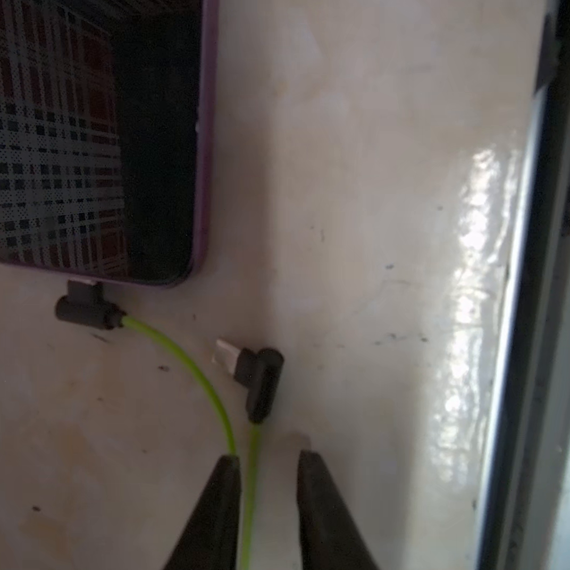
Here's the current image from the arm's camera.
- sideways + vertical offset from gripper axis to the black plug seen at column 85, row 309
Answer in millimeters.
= left 52, then up 32
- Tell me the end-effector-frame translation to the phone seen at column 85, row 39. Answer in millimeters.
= left 46, then up 96, then forward 43
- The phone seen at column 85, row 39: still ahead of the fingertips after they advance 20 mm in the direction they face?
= Yes
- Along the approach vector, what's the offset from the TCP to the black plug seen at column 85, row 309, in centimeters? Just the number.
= 2.5
